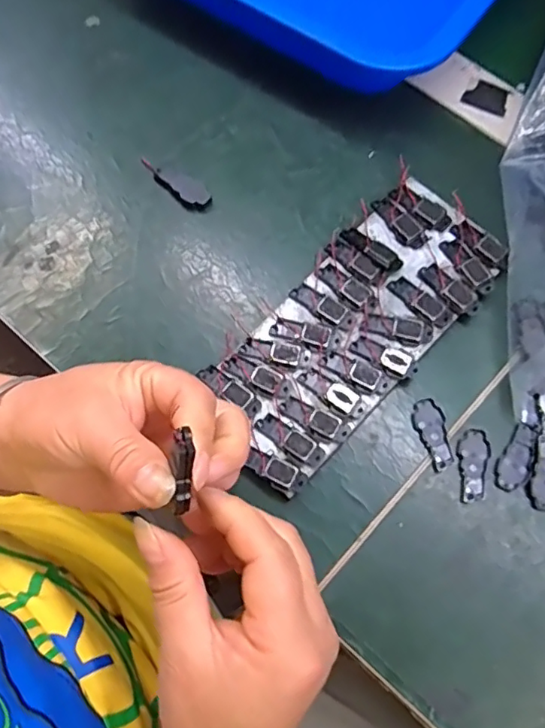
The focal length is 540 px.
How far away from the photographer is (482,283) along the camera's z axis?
32.9cm

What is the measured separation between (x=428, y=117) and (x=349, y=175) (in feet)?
0.230

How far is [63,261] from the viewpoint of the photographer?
1.083 ft

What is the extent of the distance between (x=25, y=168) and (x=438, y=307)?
272 millimetres

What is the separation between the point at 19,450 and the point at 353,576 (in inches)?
6.94

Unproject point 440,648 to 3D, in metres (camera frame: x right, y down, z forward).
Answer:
(0.084, 0.144, 0.269)

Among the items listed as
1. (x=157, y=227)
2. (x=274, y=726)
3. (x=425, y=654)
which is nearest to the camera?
(x=274, y=726)

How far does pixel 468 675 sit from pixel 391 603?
1.96 inches

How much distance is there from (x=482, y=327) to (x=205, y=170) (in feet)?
0.638

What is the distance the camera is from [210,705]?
7.18 inches

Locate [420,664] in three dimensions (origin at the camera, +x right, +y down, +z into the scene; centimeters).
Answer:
(7.3, 15.1, 26.4)

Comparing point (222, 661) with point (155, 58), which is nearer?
point (222, 661)

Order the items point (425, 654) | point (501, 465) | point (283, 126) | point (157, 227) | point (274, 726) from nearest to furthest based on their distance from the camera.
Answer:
point (274, 726)
point (425, 654)
point (501, 465)
point (157, 227)
point (283, 126)

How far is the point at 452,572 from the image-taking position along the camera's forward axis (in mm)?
281

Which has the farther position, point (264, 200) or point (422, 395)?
point (264, 200)

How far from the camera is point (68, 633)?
26.4cm

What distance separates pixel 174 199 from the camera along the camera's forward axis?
13.73 inches

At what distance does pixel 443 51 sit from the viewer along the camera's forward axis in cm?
34.0

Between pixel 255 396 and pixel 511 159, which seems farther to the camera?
pixel 511 159

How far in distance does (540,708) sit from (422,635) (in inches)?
2.45

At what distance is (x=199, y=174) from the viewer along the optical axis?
1.162ft

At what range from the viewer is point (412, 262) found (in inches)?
13.18

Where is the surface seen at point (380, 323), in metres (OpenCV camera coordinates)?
(0.060, -0.021, 0.319)
